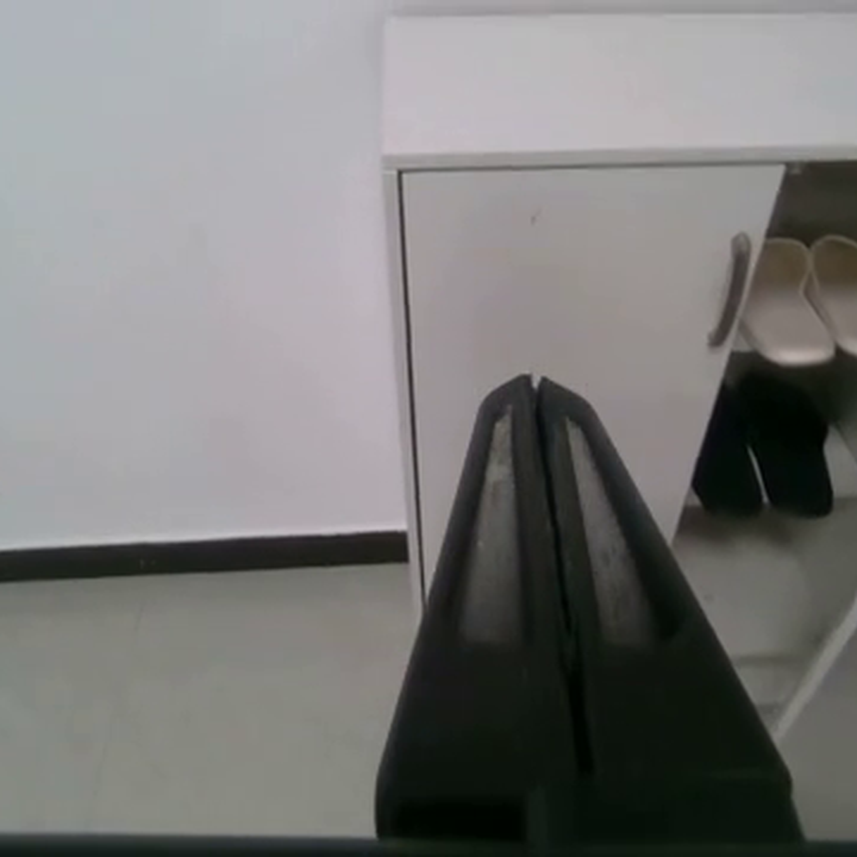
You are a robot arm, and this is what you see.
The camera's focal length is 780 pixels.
- For a loop over y counting down from height-1 in top-left-origin pixel coordinates, which is reached first, the handle or the black slipper?
= the black slipper
- Applying a synthetic depth-of-field filter focused right near the lens, which would lose more detail, the handle or the black slipper?
= the black slipper
- Which direction, right or left, would you tug the handle to get it farther from the middle of the image?
= right
- Which side of the photo is the handle on, right or left?
= right
- If the black slipper were pushed sideways toward the image's middle, would it go left or right?
= left
